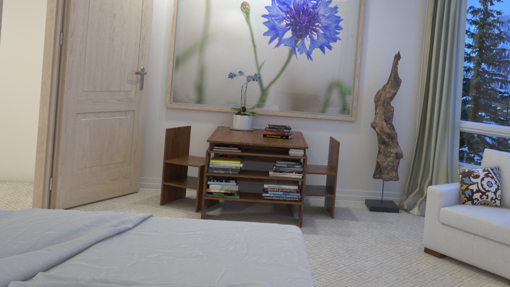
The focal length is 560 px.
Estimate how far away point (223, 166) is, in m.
4.155
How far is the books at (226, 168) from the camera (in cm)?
415.8
